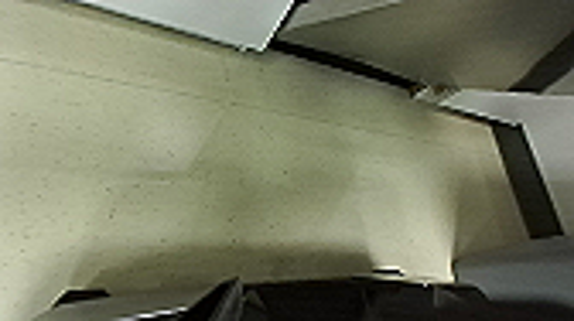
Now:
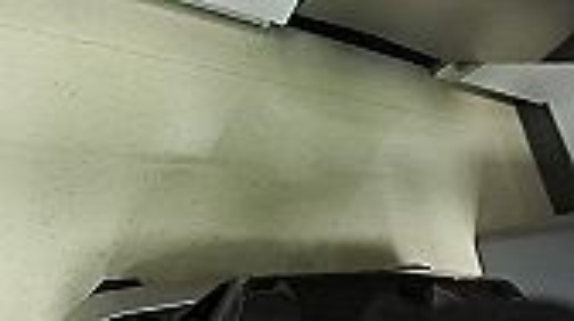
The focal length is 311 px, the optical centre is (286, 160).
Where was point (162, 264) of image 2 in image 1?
[132, 272]
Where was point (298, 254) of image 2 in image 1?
[273, 260]
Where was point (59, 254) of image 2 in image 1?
[23, 262]
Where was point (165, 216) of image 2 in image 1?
[137, 223]
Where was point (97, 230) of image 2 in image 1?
[64, 237]
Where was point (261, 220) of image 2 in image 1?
[236, 226]
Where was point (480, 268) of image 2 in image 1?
[452, 275]
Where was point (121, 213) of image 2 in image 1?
[90, 219]
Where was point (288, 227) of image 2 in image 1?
[264, 233]
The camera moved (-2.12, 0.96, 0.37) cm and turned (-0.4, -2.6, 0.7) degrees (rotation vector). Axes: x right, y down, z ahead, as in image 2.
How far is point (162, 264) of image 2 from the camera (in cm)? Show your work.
In image 1: (132, 272)
Lens distortion: small
Without the rotation = (132, 272) rotated by (0.4, 2.6, -0.7) degrees = (151, 269)
Parallax in x = 151 - 162 = -11 px
Pixels from centre = 151 - 286 = -135 px
Depth = (focal length * move right - pixels from centre * move ahead) / parallax = (311 * (-2.12) - (-135) * 0.37) / (-11) = (-659.32 - (-49.95)) / (-11) = -609.37 / (-11) = 55.4 cm
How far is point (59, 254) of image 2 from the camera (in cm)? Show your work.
In image 1: (23, 262)
Lens distortion: small
Without the rotation = (23, 262) rotated by (0.4, 2.6, -0.7) degrees = (48, 259)
Parallax in x = 48 - 59 = -11 px
Pixels from centre = 48 - 286 = -238 px
Depth = (focal length * move right - pixels from centre * move ahead) / parallax = (311 * (-2.12) - (-238) * 0.37) / (-11) = (-659.32 - (-88.06)) / (-11) = -571.26 / (-11) = 51.9 cm
